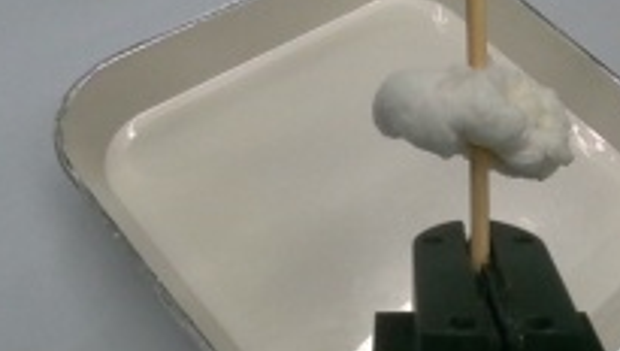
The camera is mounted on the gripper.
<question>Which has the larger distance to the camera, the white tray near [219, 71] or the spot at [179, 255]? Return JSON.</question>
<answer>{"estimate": "white tray near [219, 71]"}</answer>
